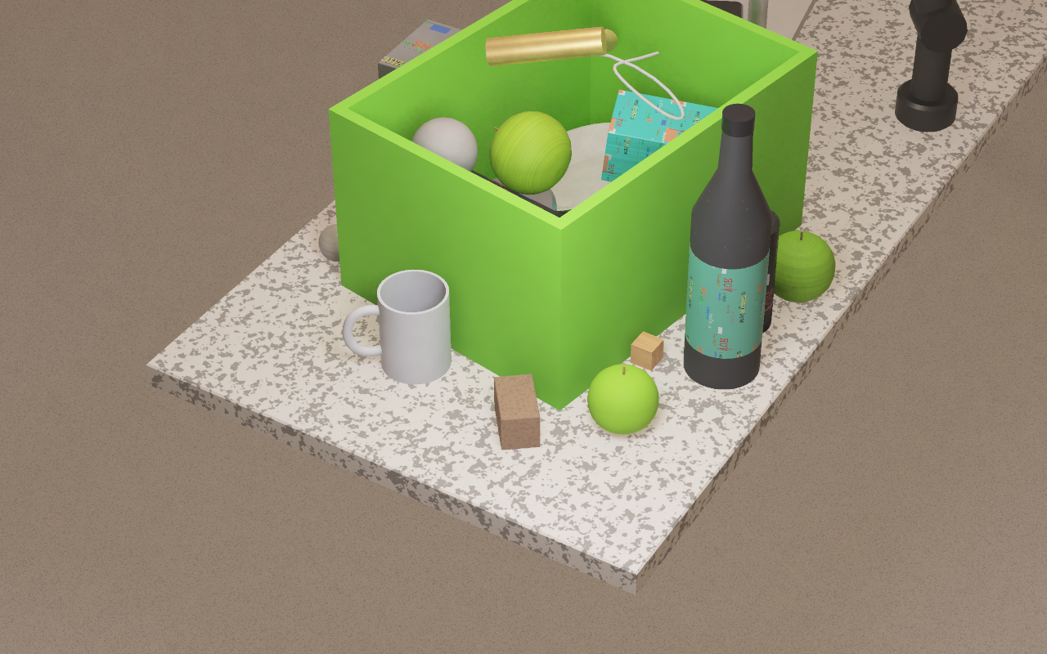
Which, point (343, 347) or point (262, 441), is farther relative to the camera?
point (262, 441)

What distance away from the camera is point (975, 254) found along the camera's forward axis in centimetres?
359.8

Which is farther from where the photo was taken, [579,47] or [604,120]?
[604,120]

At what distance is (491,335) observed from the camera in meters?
2.147

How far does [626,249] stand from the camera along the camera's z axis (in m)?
2.098

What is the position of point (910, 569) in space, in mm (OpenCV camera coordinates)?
(538, 337, 3046)

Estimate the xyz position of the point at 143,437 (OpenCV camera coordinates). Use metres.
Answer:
(-0.566, 0.165, 3.263)

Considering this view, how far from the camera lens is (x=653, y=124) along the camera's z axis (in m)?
2.240

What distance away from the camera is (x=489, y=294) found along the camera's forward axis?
2116 millimetres

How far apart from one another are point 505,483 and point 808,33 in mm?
869

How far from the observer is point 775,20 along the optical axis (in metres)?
2.660

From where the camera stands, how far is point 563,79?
7.925 ft

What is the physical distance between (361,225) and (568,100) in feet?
1.156

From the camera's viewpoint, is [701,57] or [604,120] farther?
[604,120]

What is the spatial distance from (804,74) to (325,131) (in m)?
1.782

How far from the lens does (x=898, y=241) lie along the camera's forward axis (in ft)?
7.680

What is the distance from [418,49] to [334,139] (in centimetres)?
22.9
